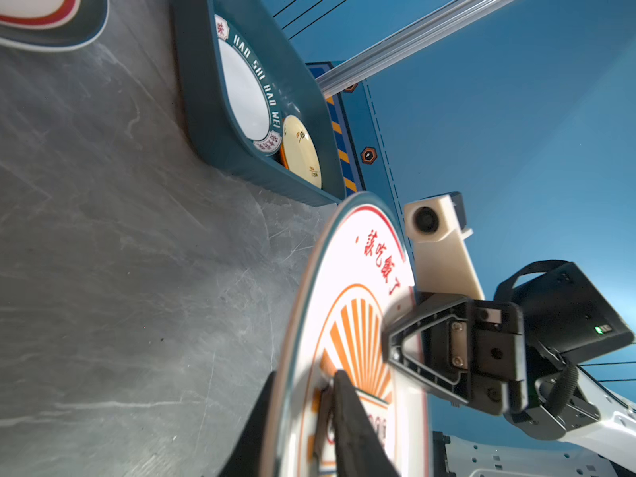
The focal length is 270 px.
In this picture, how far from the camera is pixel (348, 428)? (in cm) 7.0cm.
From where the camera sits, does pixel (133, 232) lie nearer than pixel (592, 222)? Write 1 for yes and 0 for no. 1
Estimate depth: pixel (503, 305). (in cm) 18.9cm.
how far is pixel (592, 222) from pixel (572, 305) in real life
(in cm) 55.8cm.
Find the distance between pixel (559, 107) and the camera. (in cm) 60.0cm.
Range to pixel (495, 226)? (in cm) 66.1cm.
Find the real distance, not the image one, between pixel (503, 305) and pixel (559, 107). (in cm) 65.2cm.
